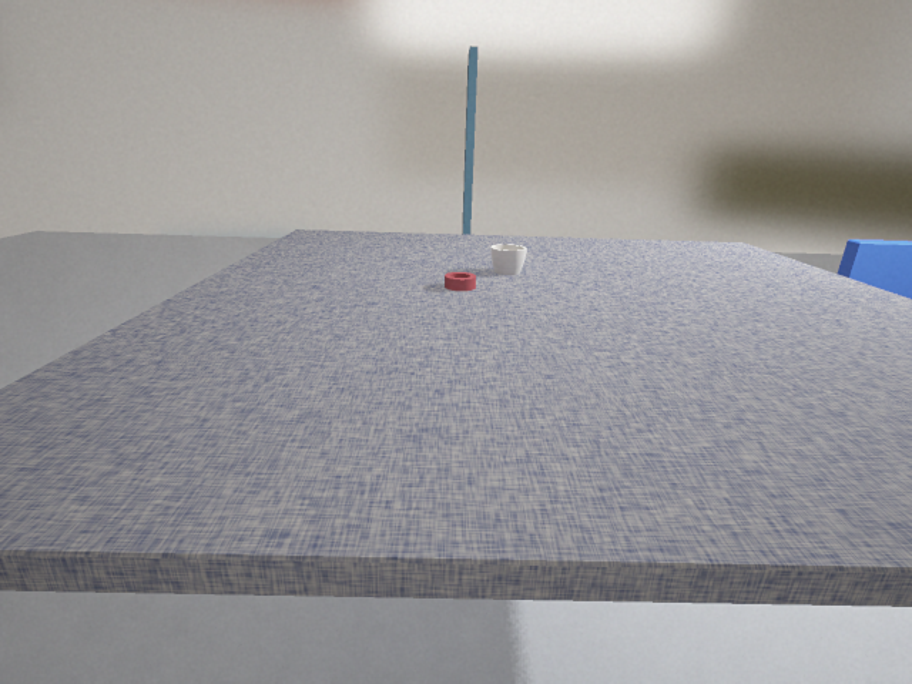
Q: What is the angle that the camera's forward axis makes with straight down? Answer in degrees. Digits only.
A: 69
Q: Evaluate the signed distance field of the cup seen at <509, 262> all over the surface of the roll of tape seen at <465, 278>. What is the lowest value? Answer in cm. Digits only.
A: 8.8
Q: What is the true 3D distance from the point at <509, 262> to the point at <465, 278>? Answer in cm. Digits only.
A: 12.9
